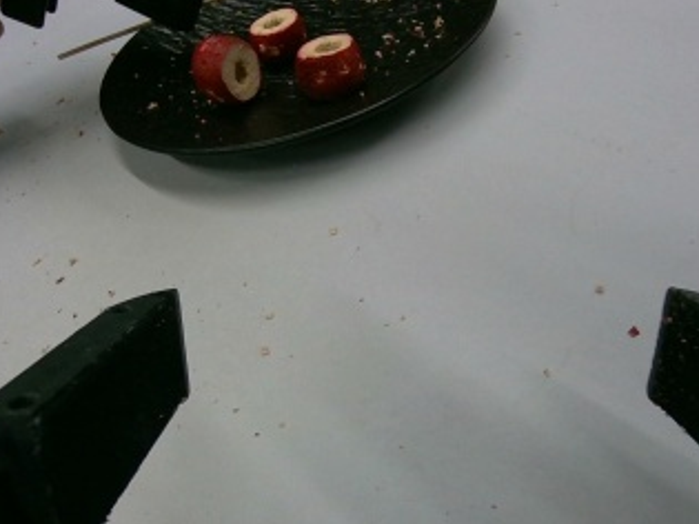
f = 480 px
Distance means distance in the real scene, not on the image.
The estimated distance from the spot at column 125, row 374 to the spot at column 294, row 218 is 122mm.
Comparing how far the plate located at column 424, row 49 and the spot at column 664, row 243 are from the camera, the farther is the plate located at column 424, row 49.
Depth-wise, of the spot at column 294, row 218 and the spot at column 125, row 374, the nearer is the spot at column 125, row 374.
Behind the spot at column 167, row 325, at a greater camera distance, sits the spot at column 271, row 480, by 41mm.
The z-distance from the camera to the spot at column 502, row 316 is 140mm.
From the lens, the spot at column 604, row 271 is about 141mm away.
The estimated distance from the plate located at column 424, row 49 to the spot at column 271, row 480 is 184mm.
